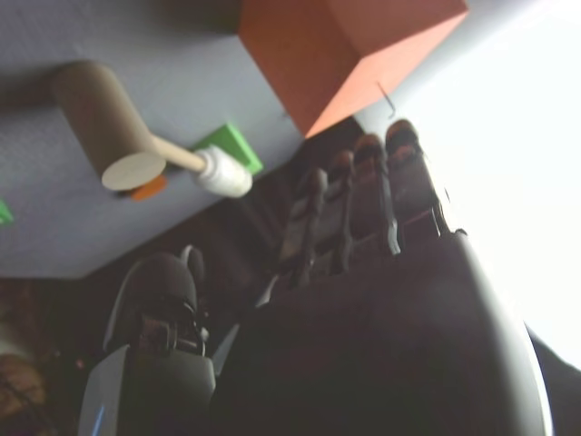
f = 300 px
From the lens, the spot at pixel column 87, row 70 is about 17.9 cm away.
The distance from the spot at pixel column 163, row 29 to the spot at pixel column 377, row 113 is 54.4 cm.
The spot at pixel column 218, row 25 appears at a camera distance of 22.5 cm.
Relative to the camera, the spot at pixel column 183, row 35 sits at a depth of 21.3 cm.
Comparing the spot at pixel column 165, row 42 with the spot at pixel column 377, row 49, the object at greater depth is the spot at pixel column 165, row 42.
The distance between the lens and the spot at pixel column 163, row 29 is 19.8 cm.
